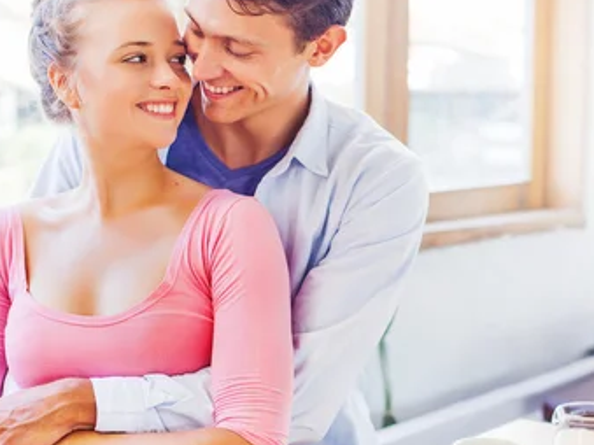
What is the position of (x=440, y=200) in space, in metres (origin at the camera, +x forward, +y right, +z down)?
(3.33, 0.36, -0.06)

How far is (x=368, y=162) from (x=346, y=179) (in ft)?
0.14

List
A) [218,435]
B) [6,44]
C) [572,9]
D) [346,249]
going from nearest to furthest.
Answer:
[218,435] → [346,249] → [6,44] → [572,9]

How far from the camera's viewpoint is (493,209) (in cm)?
356

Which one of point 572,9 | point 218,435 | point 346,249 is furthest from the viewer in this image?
point 572,9

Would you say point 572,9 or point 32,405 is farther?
point 572,9

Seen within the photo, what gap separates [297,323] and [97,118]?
39 cm

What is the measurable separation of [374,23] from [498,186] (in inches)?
27.6

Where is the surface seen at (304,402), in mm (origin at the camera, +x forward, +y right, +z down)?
(1775, 9, 241)

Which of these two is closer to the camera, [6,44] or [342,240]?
[342,240]

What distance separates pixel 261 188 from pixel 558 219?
1850mm

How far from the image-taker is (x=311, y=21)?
187cm

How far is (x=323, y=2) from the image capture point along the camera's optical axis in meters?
1.87

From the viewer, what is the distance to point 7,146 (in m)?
2.33

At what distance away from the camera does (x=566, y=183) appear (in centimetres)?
375

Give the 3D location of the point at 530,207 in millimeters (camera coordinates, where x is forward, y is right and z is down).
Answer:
(3726, 660, -42)

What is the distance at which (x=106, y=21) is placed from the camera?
1705 mm

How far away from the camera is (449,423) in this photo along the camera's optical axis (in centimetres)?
308

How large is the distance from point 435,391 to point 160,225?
1.65 metres

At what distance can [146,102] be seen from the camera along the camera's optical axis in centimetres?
170

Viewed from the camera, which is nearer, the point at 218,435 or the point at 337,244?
the point at 218,435

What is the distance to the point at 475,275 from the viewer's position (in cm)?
332

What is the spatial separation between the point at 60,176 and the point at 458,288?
5.03ft
